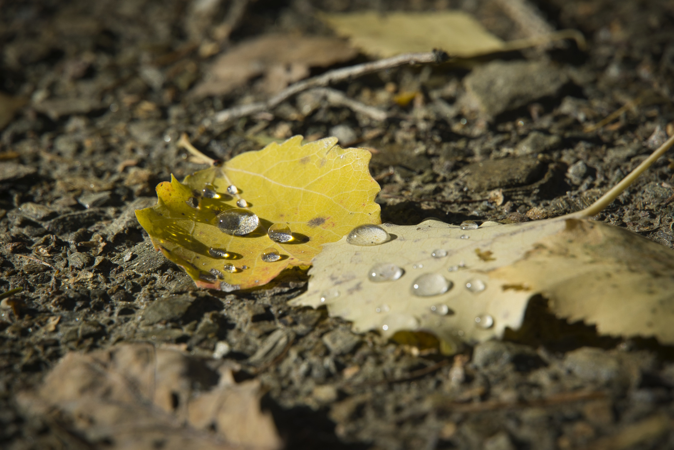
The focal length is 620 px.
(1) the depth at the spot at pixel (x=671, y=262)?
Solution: Roughly 95 mm.
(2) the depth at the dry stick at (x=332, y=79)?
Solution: Roughly 145 mm.
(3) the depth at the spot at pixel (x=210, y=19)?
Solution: Roughly 192 mm.
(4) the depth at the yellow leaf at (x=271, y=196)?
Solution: Roughly 114 mm.
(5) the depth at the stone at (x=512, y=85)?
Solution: Roughly 150 mm.
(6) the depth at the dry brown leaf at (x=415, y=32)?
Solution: Roughly 170 mm.
